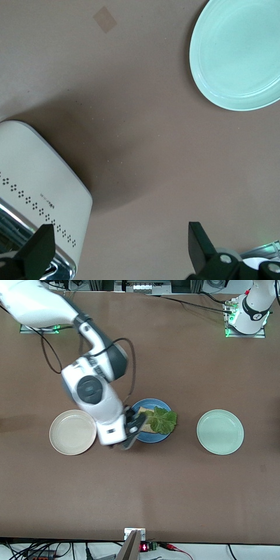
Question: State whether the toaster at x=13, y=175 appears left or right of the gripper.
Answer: left

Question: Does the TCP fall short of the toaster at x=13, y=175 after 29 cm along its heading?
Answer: No

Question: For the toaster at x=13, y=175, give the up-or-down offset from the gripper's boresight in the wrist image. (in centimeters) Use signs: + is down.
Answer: -0.4

